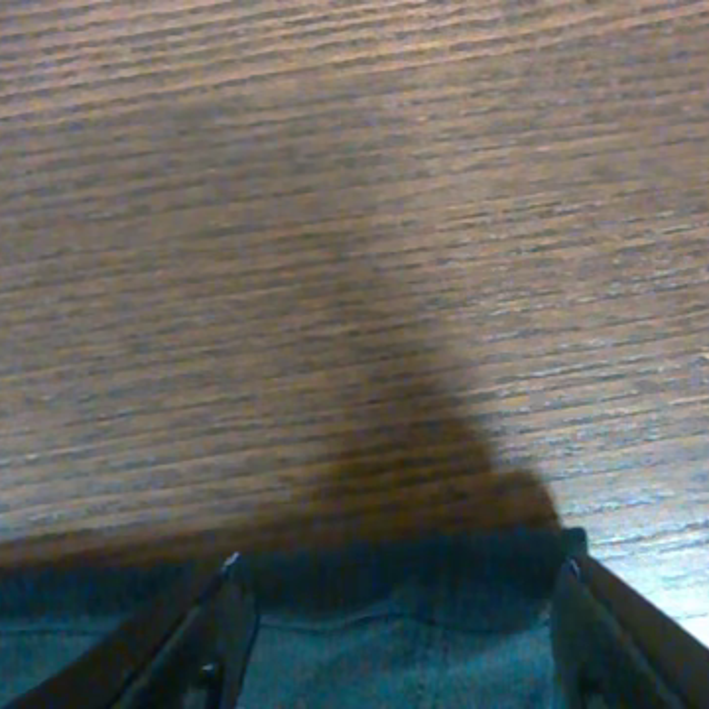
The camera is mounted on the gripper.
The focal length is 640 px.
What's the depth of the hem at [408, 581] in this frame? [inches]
From the lens, the hem at [408, 581] is about 4 in away.

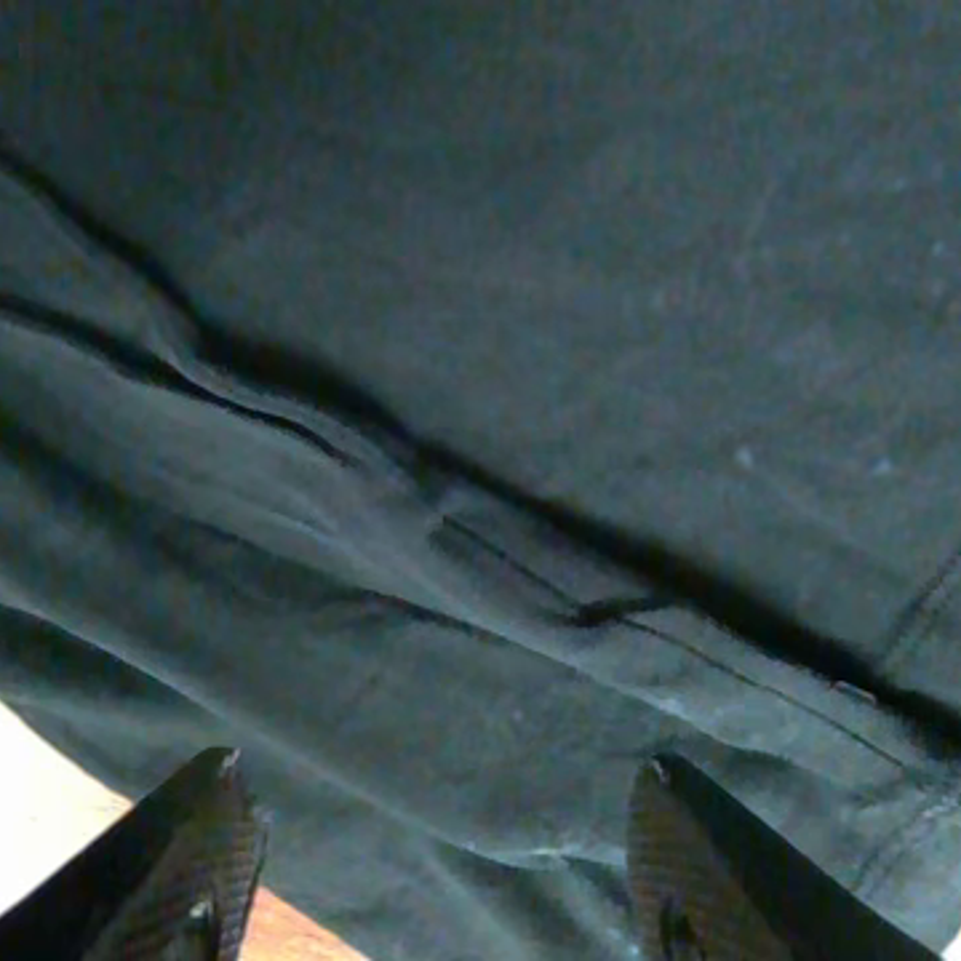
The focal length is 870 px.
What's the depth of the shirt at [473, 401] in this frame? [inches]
From the lens, the shirt at [473, 401] is about 7 in away.

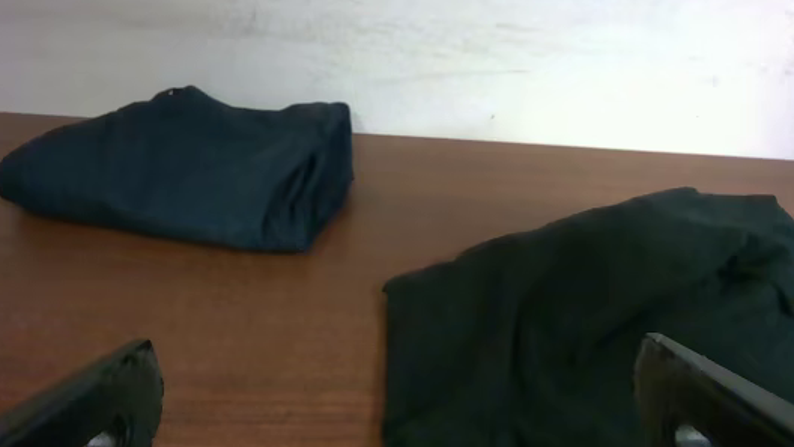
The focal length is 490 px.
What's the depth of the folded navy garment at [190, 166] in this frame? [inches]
From the lens, the folded navy garment at [190, 166] is about 17 in away.

